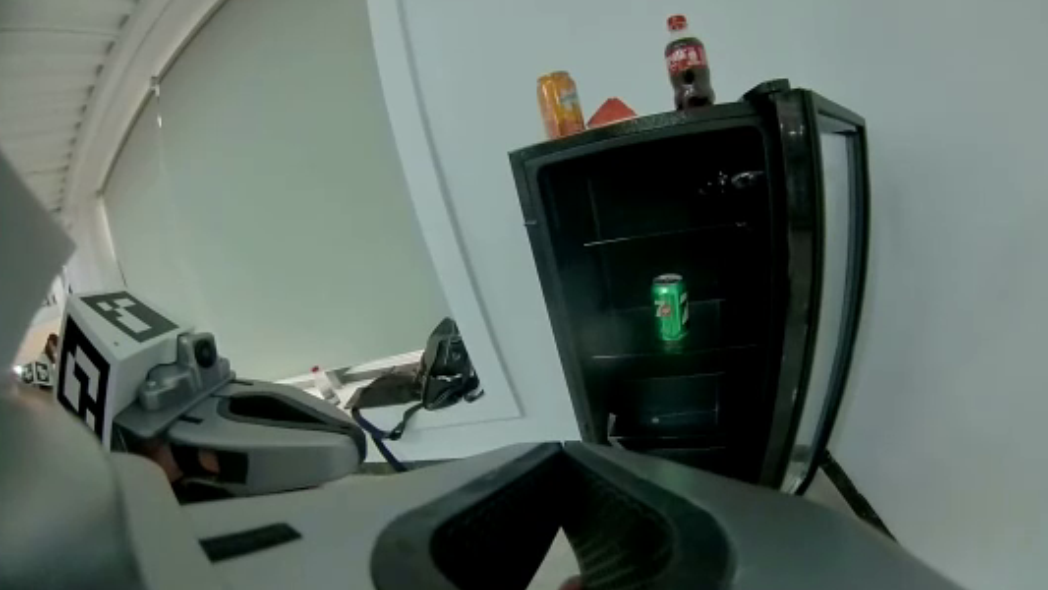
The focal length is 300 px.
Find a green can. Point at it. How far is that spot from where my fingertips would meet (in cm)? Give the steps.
Where the fingertips would meet: pixel (550, 438), depth ≈ 10.7 cm
Green can: pixel (671, 301), depth ≈ 51.0 cm
Forward = object depth - fingertip depth = 51.0 - 10.7 = 40.3 cm
Right of the fingertips ≈ 18.8 cm
Down from the fingertips ≈ -4.8 cm
Distance = √(forward² + right² + down²) = √(40.3² + 18.8² + (-4.8)²) = 44.7 cm
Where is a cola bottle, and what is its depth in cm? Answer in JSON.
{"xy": [683, 54], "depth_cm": 34.0}
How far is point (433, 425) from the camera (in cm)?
103.9
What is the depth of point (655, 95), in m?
0.61
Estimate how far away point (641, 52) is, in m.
0.57
